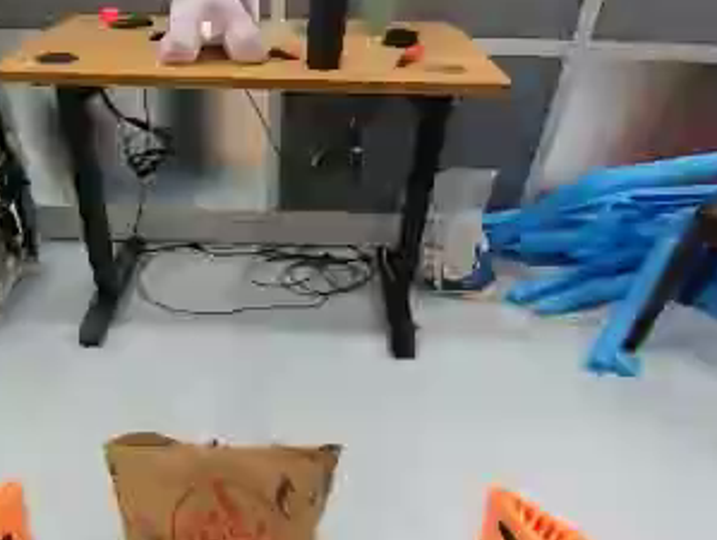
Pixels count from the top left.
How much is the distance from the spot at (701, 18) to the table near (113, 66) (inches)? Around 61.1 inches, point to point.
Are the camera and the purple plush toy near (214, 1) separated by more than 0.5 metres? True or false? true
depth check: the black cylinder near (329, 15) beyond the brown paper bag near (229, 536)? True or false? true
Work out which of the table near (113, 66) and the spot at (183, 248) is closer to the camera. The table near (113, 66) is closer.
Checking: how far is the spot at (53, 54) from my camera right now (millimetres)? Estimated at 1167 millimetres.
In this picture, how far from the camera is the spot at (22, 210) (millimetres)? Roughly 1672 millimetres.
